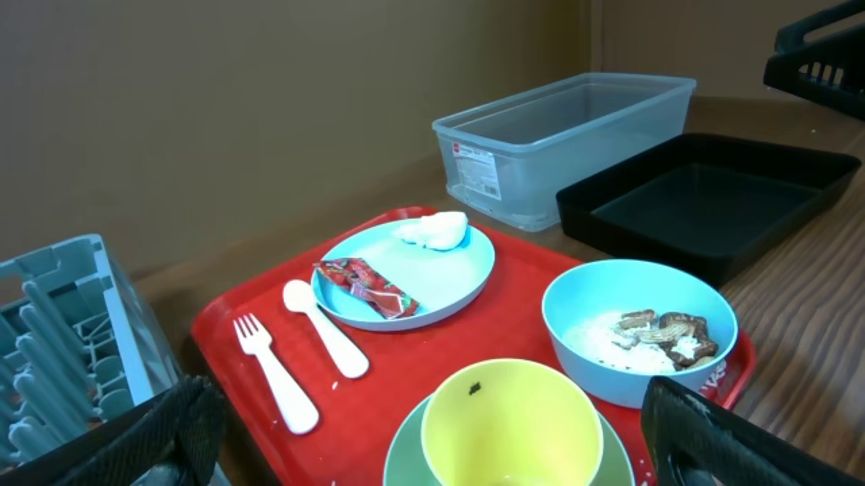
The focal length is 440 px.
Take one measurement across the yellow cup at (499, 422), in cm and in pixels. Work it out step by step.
Actual size ≈ 8.0 cm
Edge pixels: (422, 422), (599, 422)
Apparent size = 599 - 422 = 177 px
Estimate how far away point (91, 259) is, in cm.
43.4
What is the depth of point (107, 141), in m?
0.48
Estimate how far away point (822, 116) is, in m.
0.66
